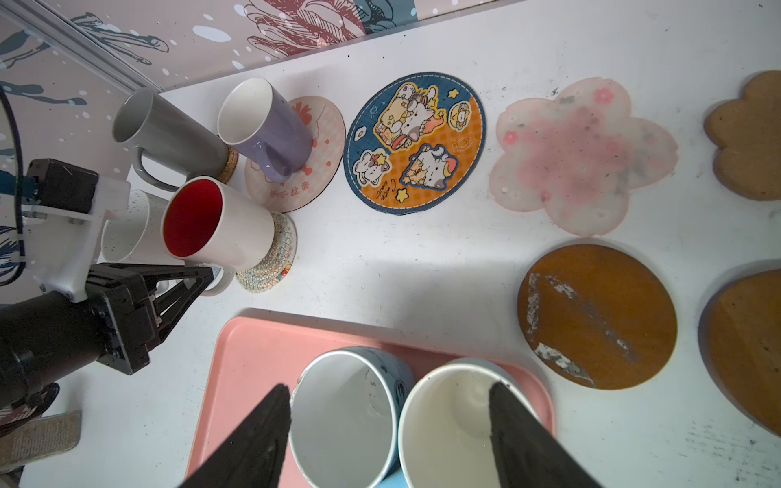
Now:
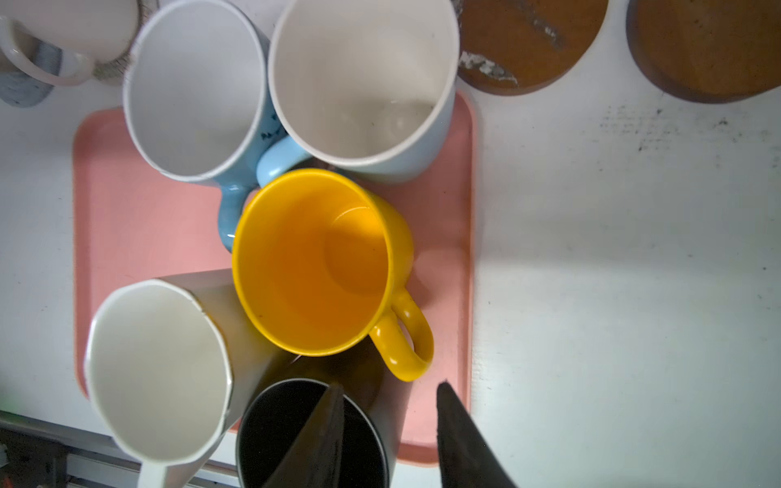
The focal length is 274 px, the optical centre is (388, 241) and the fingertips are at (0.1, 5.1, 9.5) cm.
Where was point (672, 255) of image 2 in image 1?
out of view
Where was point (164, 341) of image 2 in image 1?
out of view
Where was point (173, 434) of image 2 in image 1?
out of view
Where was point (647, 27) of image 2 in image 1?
[723, 363]
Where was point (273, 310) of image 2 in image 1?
out of view
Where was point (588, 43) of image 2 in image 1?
[663, 362]
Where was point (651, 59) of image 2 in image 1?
[733, 393]
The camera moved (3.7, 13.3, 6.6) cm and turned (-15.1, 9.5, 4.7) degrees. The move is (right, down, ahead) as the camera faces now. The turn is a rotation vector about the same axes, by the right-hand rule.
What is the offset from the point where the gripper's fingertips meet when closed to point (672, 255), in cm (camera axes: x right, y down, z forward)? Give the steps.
In image 1: out of view, so can't triangulate
Estimated depth ~ 18.4 cm
Right of the camera = (x - centre x) * depth / focal length = (672 - 388) * 18.4 / 274 = 19.1 cm
Down from the camera = (y - centre y) * depth / focal length = (255 - 241) * 18.4 / 274 = 0.9 cm
From the fingertips = (right, down, depth) - fingertips = (19.1, 0.9, 18.4) - (0.1, 5.1, 9.5) = (19.0, -4.2, 8.9) cm
If I closed now, would that point be between the fingertips? no
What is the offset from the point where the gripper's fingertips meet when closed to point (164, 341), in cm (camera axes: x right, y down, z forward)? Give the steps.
In image 1: out of view, so can't triangulate
Estimated depth ~ 16.2 cm
Right of the camera ~ -13.3 cm
Down from the camera ~ 5.5 cm
From the fingertips = (right, down, depth) - fingertips = (-13.3, 5.5, 16.2) - (0.1, 5.1, 9.5) = (-13.4, 0.4, 6.7) cm
If I closed now, would that point be between the fingertips? no
